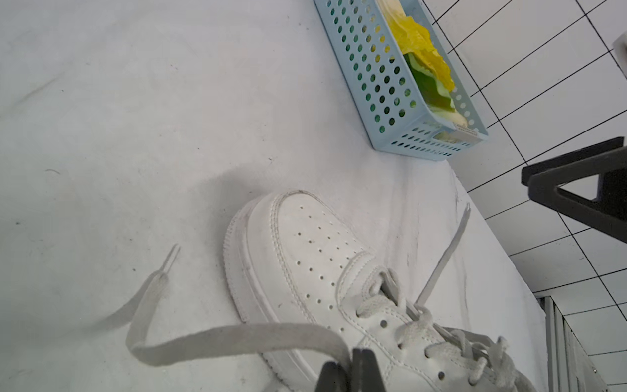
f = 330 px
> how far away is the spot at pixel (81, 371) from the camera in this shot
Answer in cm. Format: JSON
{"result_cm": 15.0}
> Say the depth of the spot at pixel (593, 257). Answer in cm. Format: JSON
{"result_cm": 53.9}
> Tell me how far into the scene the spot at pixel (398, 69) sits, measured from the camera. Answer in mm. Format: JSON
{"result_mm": 366}
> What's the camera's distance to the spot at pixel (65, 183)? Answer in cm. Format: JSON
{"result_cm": 17.4}
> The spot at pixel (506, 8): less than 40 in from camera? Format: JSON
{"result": true}
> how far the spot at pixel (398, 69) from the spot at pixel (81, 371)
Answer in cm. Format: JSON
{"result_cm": 35.4}
